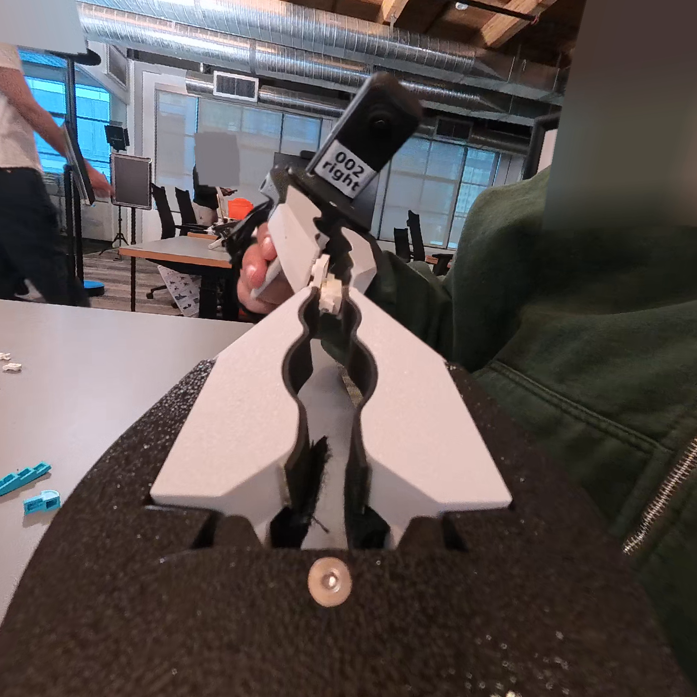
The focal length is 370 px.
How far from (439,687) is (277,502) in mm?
38

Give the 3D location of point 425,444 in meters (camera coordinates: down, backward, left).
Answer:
(0.019, -0.076, -0.015)

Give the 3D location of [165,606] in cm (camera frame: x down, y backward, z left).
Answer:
(3.3, -4.8, 2.4)

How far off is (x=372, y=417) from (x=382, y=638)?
0.04 m

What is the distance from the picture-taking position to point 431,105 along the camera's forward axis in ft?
15.94

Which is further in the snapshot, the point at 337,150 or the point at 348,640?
the point at 337,150

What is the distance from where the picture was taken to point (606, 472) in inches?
8.17

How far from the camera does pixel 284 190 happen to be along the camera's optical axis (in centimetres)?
21.0

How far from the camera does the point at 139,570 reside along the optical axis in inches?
2.12

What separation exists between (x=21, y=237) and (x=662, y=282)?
213.4 centimetres

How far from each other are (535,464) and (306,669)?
52 millimetres

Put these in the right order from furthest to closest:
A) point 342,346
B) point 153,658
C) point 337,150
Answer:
point 342,346
point 337,150
point 153,658

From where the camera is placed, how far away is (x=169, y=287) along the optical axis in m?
2.56

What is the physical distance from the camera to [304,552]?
5.4 centimetres

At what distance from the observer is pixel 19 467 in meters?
0.23

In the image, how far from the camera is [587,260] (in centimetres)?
24.8

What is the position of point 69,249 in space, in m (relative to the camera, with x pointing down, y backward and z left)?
(-0.489, -1.672, 1.374)

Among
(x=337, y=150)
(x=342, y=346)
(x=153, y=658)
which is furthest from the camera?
(x=342, y=346)

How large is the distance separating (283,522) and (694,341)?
238mm

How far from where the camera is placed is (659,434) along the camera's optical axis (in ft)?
0.63

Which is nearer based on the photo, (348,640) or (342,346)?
(348,640)
